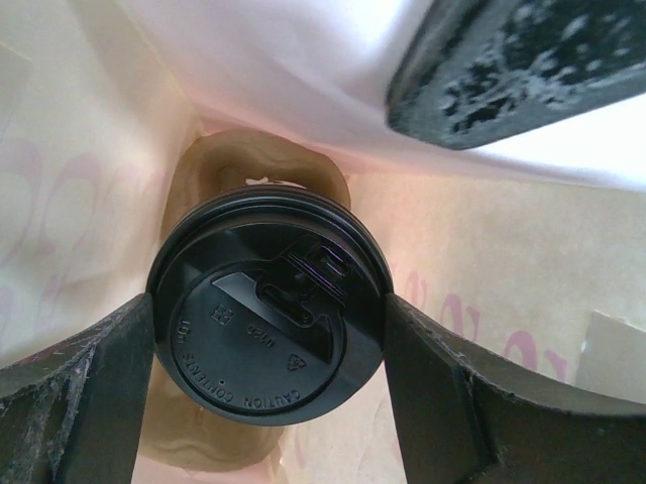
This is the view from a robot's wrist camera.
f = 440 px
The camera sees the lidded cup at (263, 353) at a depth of 139 mm.
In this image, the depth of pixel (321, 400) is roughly 145 mm.
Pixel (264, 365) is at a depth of 140 mm.
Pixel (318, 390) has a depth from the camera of 143 mm.
